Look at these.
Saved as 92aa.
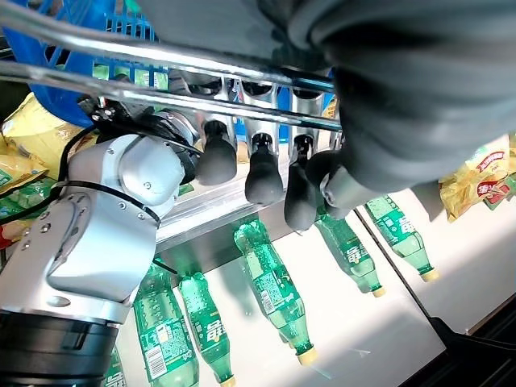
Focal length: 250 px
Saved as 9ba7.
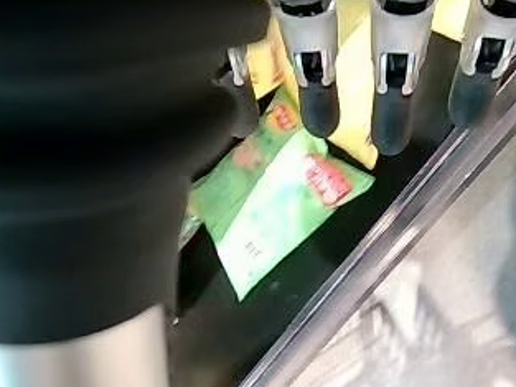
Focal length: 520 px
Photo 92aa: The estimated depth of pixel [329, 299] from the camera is 53.5 cm.
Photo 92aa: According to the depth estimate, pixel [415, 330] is 53.7 cm from the camera.
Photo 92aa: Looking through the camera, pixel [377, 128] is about 6.4 cm away.
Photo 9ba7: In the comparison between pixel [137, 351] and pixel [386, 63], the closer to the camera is pixel [137, 351].
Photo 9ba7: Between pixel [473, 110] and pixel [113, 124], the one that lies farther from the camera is pixel [473, 110].
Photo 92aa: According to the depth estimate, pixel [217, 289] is 51.6 cm from the camera.
